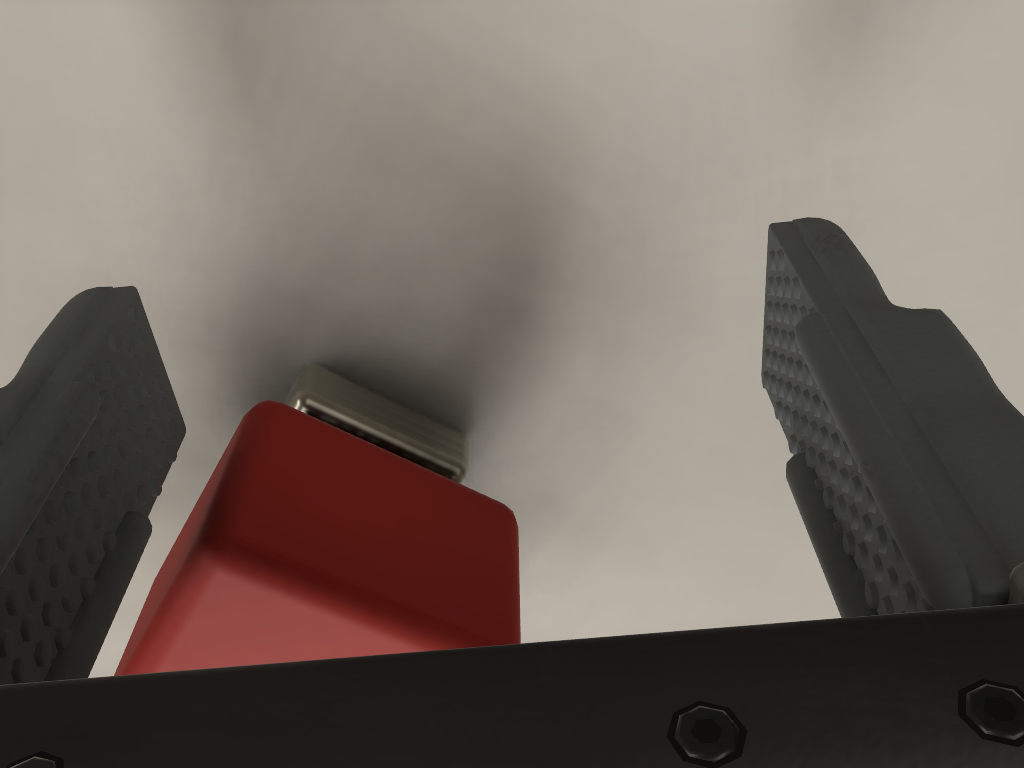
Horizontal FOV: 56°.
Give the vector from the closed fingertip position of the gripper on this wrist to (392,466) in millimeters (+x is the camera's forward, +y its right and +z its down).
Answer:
(22, -13, 23)

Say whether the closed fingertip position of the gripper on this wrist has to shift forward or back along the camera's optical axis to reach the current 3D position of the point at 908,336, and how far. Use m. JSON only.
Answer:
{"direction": "back", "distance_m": 0.041}

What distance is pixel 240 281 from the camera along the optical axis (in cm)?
19.3

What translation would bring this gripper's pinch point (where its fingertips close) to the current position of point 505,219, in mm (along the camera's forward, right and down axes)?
(33, 7, -23)

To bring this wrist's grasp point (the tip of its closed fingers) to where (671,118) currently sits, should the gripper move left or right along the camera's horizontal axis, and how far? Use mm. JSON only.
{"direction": "right", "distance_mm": 37}

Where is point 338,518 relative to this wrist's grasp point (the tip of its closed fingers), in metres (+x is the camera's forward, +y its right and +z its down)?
(0.004, -0.020, 0.030)

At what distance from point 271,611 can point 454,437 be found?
2.76 inches

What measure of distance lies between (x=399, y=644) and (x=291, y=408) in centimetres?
4.8

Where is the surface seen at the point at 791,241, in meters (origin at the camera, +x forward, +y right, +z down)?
(0.137, 0.039, -0.020)

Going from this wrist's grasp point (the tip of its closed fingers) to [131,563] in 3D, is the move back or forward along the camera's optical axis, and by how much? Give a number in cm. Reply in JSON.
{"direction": "back", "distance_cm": 2.2}

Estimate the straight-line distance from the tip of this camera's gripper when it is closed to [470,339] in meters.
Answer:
0.048

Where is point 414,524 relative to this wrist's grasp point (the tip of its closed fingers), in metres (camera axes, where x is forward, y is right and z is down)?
(0.013, -0.008, 0.032)

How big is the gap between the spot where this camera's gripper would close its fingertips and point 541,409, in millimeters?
61

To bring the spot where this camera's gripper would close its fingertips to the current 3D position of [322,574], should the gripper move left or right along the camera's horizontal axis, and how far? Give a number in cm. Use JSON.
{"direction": "left", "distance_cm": 2.0}

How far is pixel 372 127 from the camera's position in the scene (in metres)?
0.176

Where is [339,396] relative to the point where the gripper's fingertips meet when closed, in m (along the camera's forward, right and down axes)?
(0.044, -0.027, 0.011)

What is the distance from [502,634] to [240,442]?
5.4cm

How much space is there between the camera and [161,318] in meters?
0.197

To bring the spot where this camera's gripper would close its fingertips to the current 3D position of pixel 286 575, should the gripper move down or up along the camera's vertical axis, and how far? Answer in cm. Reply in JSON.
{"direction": "down", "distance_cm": 3.7}

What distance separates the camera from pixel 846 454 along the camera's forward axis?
112 mm
